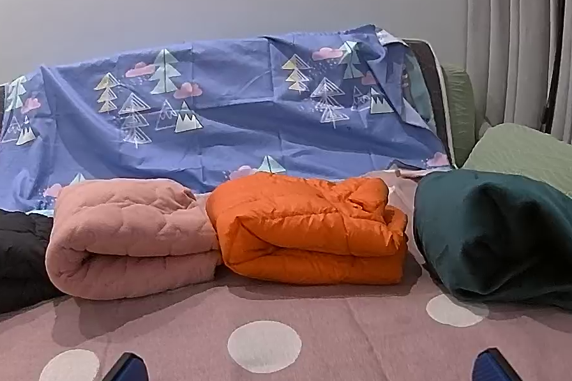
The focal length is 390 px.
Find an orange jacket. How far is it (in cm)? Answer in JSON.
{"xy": [285, 229], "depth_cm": 41.6}
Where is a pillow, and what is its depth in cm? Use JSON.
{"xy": [508, 149], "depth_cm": 100.3}
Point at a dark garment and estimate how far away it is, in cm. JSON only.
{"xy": [494, 235], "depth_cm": 35.3}
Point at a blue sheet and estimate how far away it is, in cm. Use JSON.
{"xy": [199, 114], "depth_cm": 107.8}
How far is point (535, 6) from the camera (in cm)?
97.1
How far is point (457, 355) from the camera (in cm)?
30.7
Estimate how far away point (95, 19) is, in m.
1.060
